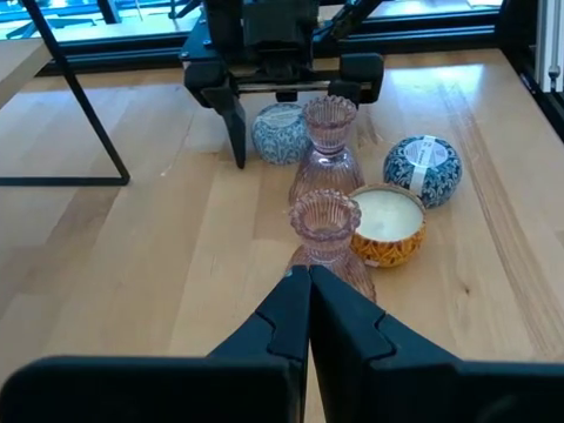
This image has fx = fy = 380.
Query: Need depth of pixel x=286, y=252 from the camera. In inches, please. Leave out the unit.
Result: 12.0
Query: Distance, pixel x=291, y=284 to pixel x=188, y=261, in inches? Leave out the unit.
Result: 9.1
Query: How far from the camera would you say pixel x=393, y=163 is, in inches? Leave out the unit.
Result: 12.5
